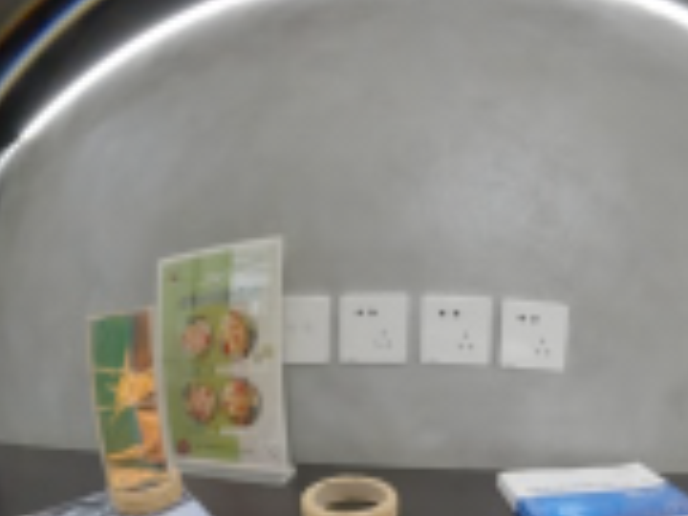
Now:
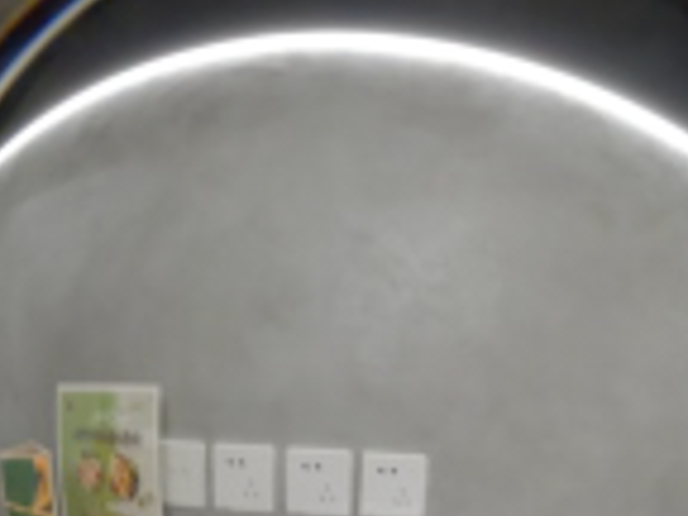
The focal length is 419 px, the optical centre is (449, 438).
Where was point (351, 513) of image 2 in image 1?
[490, 362]
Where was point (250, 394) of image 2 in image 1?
[382, 244]
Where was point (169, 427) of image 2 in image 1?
[290, 283]
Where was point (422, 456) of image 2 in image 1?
[563, 306]
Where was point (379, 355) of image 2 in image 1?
[515, 207]
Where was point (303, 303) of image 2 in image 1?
[434, 160]
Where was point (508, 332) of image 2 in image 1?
[637, 194]
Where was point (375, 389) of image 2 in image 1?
[512, 238]
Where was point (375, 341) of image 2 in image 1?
[509, 194]
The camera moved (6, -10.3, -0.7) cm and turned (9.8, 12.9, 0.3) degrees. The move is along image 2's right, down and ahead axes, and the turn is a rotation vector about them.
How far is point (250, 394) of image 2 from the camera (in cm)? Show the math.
Same point in image 1: (382, 244)
Lens distortion: too large to triangulate
Depth by eye: about 49.6 cm
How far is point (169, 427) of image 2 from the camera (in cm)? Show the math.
Same point in image 1: (290, 283)
Lens distortion: too large to triangulate
Depth by eye: about 47.1 cm
